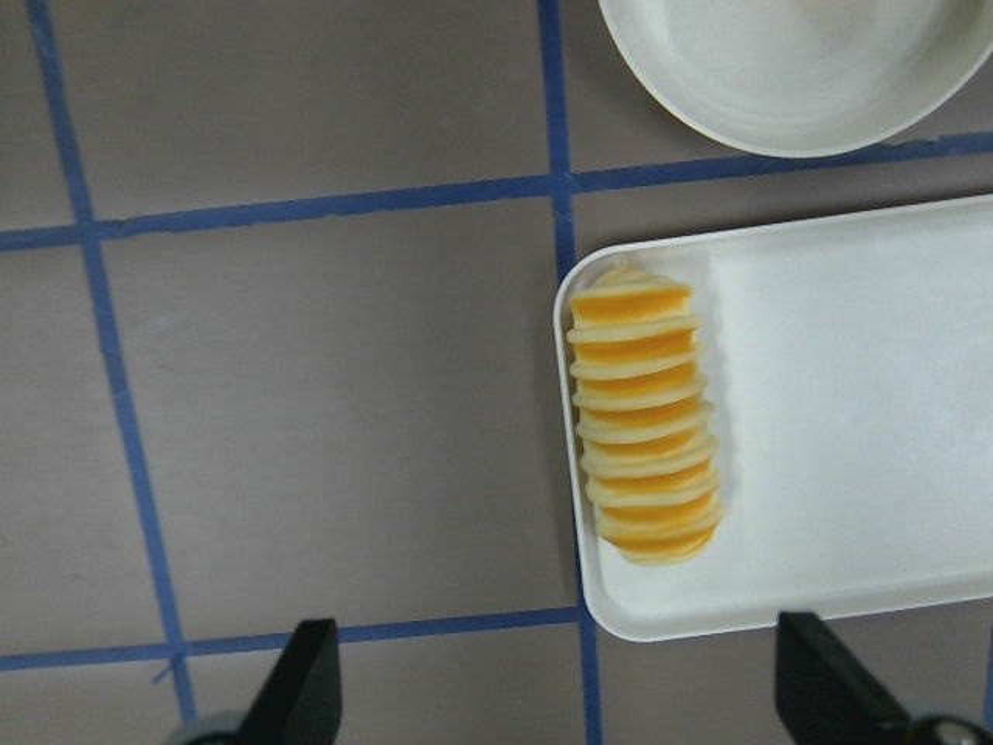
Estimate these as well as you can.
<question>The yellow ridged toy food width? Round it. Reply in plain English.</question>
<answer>It measures about 7cm.</answer>
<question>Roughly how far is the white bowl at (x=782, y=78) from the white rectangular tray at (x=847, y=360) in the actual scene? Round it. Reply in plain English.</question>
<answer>Straight line: 15cm.</answer>
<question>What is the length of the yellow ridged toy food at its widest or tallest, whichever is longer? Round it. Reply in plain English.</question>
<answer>Best guess, 15cm.</answer>
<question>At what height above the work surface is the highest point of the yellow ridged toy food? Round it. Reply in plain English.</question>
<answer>Its top is 4cm up.</answer>
